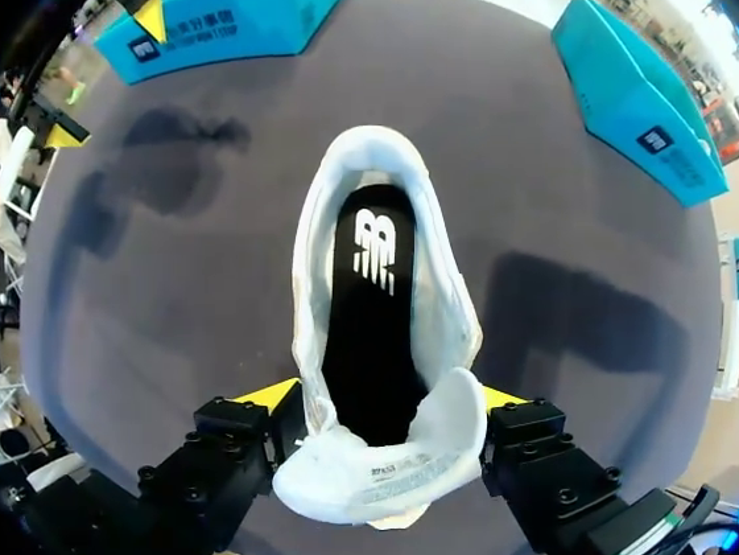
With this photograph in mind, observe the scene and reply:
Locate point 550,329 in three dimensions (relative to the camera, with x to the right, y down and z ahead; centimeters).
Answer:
(18.2, 5.2, 23.3)

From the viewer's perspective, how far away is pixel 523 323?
23.3 centimetres

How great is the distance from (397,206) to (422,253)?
0.044m

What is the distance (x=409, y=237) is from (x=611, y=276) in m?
0.272

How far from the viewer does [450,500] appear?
207 millimetres

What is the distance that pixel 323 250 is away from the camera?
0.579ft

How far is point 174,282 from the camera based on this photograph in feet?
0.746

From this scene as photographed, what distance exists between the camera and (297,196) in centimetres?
24.1

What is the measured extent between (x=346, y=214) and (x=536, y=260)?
19.0 centimetres

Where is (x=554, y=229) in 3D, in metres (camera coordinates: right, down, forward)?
(0.197, -0.052, 0.246)

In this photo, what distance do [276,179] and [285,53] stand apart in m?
0.197

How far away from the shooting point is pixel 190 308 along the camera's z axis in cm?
22.5

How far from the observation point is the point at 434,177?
24.7cm

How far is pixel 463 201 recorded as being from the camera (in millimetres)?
245

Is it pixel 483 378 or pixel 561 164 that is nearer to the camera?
pixel 483 378

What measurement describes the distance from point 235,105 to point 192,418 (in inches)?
13.56

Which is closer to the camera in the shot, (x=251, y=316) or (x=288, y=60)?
(x=251, y=316)

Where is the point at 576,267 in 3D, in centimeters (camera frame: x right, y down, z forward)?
(22.4, -1.2, 24.2)

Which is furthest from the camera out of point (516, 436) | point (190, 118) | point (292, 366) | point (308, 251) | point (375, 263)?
point (190, 118)

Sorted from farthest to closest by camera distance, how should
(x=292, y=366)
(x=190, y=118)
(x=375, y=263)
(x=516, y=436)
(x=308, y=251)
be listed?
1. (x=190, y=118)
2. (x=292, y=366)
3. (x=375, y=263)
4. (x=308, y=251)
5. (x=516, y=436)

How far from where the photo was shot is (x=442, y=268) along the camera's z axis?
0.470ft

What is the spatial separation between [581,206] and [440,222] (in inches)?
9.49

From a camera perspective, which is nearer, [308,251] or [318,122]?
[308,251]
